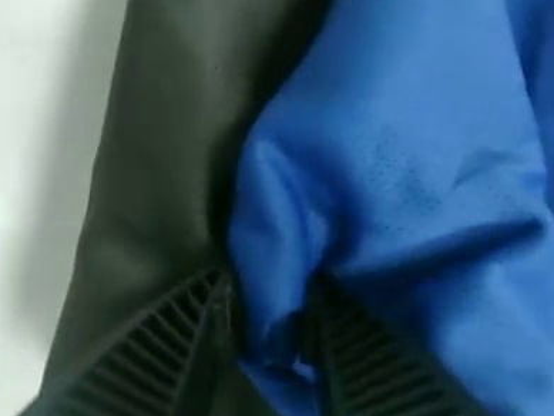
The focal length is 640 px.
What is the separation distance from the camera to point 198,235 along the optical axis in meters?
0.142

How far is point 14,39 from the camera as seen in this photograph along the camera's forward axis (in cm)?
14.6

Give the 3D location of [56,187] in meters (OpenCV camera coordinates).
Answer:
(-0.051, -0.005, 0.150)

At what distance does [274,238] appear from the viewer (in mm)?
128

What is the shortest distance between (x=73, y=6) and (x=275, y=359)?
9.1 cm

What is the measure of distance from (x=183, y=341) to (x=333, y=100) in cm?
5.4

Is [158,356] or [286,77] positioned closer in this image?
[158,356]

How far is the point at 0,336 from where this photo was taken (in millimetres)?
153

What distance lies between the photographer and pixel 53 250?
5.99 inches

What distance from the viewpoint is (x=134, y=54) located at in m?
0.140

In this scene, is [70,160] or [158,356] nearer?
[158,356]

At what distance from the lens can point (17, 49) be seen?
0.146 meters

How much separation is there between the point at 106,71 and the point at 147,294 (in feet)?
0.171

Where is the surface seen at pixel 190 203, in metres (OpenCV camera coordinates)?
(-0.019, -0.001, 0.142)

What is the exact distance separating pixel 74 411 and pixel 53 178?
73mm

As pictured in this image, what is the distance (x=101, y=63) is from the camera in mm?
149

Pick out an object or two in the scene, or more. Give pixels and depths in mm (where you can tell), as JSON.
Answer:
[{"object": "dark shirt", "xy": [200, 37], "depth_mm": 138}, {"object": "blue shirt", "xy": [469, 136]}]

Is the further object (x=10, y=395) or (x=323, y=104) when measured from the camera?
(x=10, y=395)
